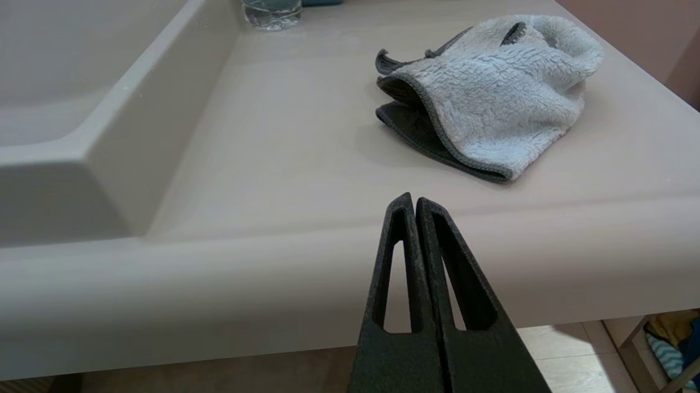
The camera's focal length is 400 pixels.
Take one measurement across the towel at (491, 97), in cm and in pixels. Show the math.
True size ≈ 12.8 cm
Edge pixels: (394, 99), (583, 97)
Size in the image = √((583 - 394)² + (99 - 97)²) = 189 px
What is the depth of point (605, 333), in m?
1.009
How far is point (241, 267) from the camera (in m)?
0.206
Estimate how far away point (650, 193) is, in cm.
23.0
